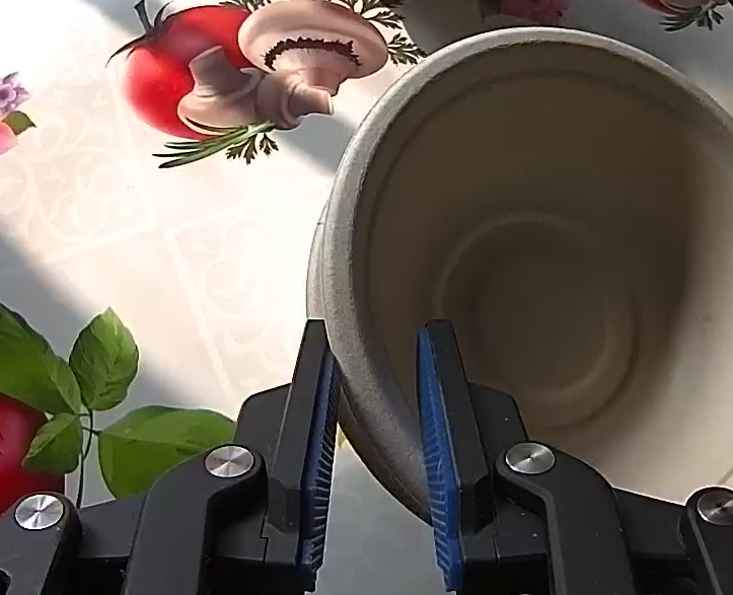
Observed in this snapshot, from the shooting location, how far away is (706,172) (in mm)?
156

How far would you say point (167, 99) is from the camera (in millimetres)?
206

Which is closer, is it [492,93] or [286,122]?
[492,93]

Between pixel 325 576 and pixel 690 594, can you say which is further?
pixel 325 576

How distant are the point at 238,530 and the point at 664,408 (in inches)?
5.17

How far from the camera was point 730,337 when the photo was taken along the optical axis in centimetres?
15.3

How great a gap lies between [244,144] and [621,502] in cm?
16.8

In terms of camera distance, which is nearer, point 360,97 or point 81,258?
point 81,258

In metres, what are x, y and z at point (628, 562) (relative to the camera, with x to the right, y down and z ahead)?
(0.030, 0.032, 0.064)

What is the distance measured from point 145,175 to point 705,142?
0.569 ft

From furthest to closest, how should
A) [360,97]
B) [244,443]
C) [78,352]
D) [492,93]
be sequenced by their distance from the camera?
[360,97], [78,352], [492,93], [244,443]

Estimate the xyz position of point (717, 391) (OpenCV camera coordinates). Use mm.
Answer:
(95, 30, 151)

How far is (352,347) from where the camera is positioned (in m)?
0.115

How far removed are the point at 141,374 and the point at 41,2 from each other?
0.164 m

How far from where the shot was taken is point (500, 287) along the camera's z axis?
0.172 meters

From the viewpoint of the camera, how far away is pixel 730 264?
156mm

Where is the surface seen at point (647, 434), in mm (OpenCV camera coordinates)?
(78, 41, 162)

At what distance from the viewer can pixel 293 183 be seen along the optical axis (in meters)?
0.202

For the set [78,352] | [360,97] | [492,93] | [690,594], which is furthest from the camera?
[360,97]

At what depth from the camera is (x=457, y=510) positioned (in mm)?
79

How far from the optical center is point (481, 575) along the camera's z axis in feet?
0.242
